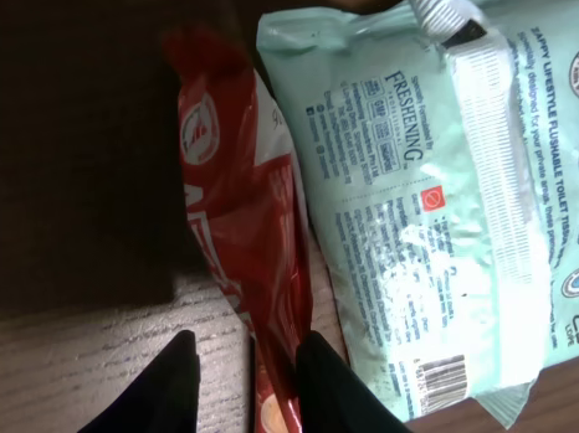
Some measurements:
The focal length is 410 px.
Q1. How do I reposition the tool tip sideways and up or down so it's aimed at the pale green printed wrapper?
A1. 2.4 cm to the right / 6.2 cm up

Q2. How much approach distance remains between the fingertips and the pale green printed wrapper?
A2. around 2.2 cm

